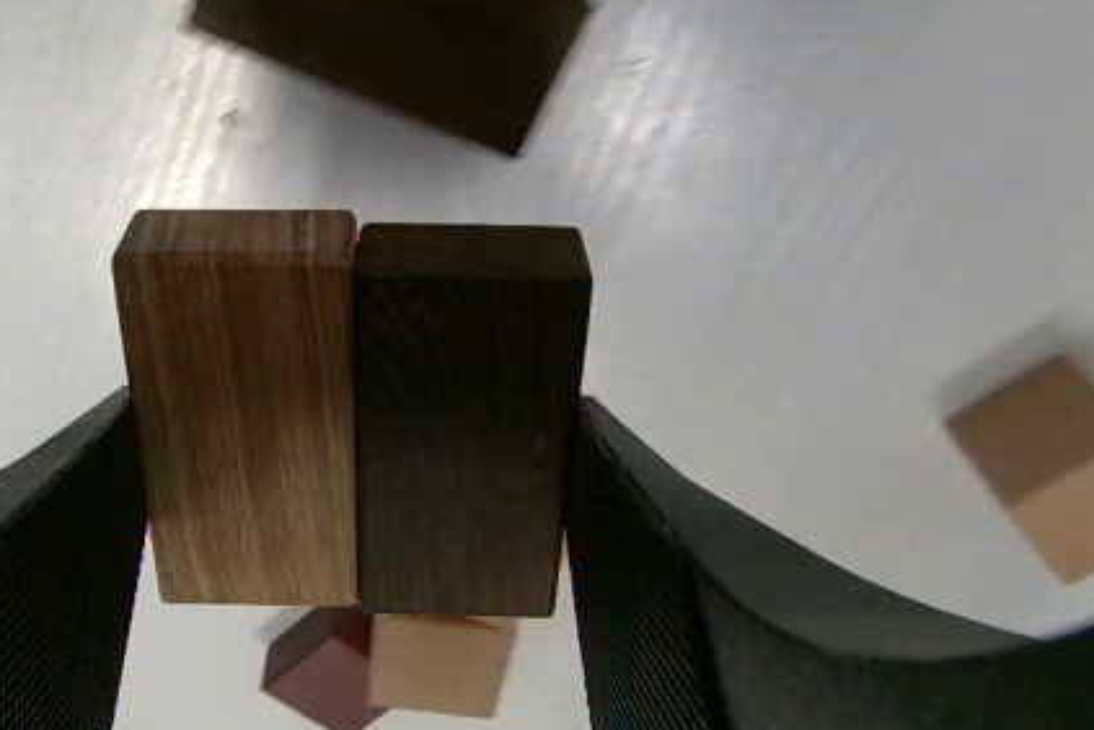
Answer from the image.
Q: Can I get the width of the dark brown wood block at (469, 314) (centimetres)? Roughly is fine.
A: 3
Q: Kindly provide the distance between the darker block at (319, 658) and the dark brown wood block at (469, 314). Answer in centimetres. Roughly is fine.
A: 16
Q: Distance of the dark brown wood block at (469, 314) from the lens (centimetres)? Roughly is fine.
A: 13
